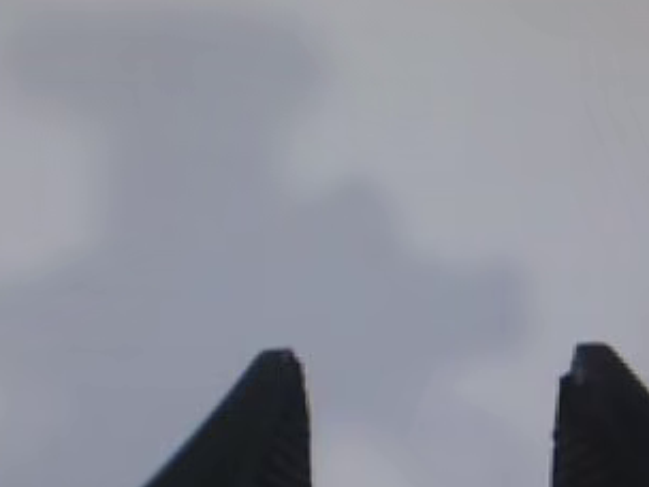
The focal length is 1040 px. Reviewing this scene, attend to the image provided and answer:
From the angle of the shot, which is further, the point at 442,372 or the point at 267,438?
the point at 442,372

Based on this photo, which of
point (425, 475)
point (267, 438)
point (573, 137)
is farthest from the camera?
point (573, 137)

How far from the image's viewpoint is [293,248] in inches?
12.81

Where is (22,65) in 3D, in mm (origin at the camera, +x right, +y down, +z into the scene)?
(-95, -57, 341)

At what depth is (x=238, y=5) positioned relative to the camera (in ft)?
1.137

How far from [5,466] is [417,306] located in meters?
0.124

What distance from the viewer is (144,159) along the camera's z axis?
0.333m

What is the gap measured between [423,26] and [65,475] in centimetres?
17.5

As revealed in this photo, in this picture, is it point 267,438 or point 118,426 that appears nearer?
point 267,438

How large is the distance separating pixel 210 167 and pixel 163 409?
74 millimetres

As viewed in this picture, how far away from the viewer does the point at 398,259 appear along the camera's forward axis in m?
0.324

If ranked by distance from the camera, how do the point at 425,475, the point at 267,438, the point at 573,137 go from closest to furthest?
the point at 267,438, the point at 425,475, the point at 573,137

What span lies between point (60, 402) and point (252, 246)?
2.73 inches

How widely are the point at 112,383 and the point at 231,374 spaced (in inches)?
1.33

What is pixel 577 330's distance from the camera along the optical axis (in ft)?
1.045

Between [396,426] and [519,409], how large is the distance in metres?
0.037

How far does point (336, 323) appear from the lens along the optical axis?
320 mm

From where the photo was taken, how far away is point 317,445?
1.019ft

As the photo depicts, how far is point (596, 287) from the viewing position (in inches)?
12.68

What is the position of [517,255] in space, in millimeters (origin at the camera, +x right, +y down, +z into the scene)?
(60, 4, 325)

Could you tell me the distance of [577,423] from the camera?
0.104 meters

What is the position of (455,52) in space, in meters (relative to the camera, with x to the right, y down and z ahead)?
(0.043, -0.064, 0.342)
